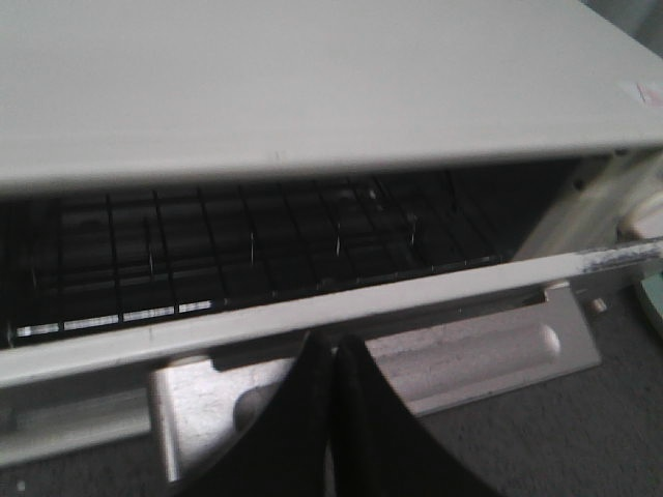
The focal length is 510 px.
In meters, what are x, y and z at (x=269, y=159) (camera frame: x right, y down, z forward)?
(-0.017, -0.018, 0.138)

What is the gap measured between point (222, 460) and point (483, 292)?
0.110 m

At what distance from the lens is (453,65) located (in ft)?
0.633

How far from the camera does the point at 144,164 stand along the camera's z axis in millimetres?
127

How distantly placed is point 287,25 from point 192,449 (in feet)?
0.471

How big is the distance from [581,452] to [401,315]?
23.2 centimetres

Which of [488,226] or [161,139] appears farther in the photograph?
[488,226]

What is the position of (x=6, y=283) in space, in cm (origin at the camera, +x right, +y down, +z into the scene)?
(-14.7, 2.6, 23.1)

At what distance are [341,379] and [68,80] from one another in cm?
11.1

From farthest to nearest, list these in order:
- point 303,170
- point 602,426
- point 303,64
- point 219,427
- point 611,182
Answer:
1. point 602,426
2. point 611,182
3. point 303,64
4. point 303,170
5. point 219,427

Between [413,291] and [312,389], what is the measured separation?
0.225 ft

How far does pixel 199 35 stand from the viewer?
0.555 ft

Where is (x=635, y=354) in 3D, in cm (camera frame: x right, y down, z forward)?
(21.6, 9.2, 36.6)

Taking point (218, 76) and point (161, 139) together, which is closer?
point (161, 139)

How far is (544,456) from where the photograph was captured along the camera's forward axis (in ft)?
0.977

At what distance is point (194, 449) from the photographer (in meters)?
0.117

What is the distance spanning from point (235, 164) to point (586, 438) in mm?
292

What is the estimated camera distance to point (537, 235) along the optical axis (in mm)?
287

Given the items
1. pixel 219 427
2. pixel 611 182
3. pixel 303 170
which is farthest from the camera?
pixel 611 182

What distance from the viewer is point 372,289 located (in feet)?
0.474

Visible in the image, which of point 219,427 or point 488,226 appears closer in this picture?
point 219,427

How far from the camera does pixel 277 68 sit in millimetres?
166

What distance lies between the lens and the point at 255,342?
0.130 m
